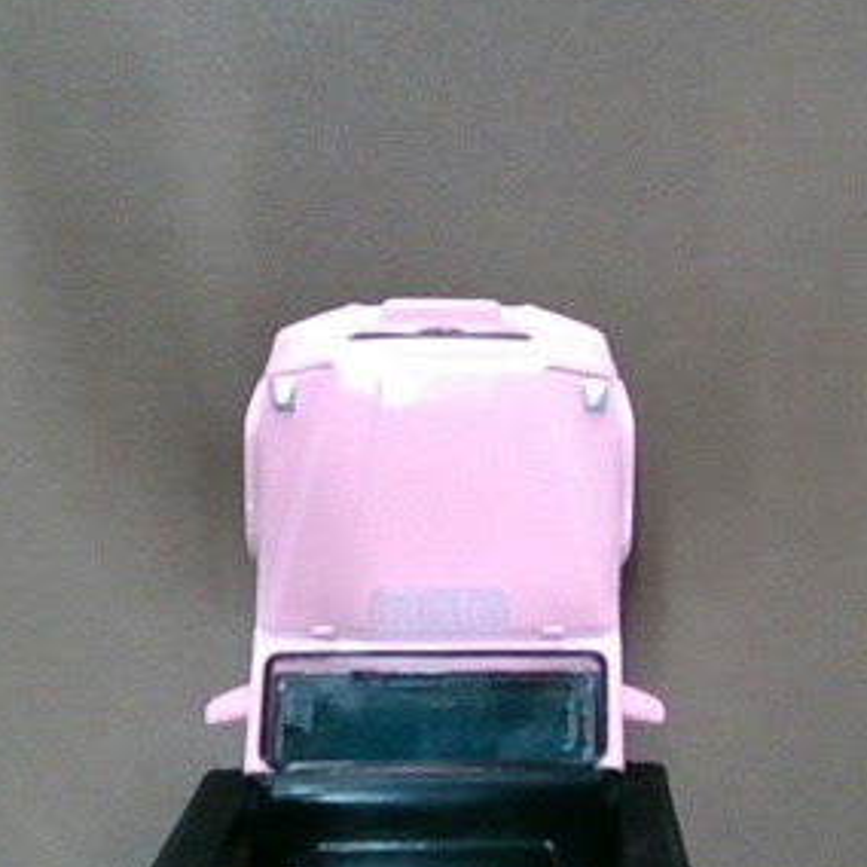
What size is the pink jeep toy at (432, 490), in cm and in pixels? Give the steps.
True size: about 5.7 cm
Edges: (431, 300), (435, 764)
Size in pixels = sqrt((435 - 431)^2 + (764 - 300)^2) = 464 px
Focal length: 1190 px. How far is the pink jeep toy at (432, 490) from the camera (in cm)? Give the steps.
Depth = focal length * true size / size in pixels = 1190 * 5.7 / 464 = 14.6 cm
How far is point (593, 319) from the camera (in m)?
0.171
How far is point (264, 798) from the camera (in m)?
0.138
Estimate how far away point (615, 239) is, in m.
0.170
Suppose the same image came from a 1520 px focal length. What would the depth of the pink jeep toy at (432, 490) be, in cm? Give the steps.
Depth = focal length * true size / size in pixels = 1520 * 5.7 / 464 = 18.7 cm
